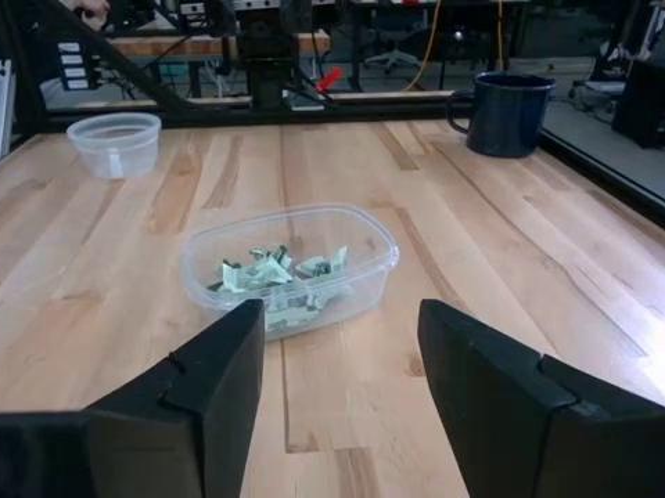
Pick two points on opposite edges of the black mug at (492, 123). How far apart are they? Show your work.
Real size ≈ 11.0 cm
Opposite edges: (485, 154), (505, 74)
Size in pixels = √((505 − 485)² + (154 − 74)²) = 82 px
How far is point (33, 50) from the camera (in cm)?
64.0
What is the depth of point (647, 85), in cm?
264.3
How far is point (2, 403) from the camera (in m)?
0.26
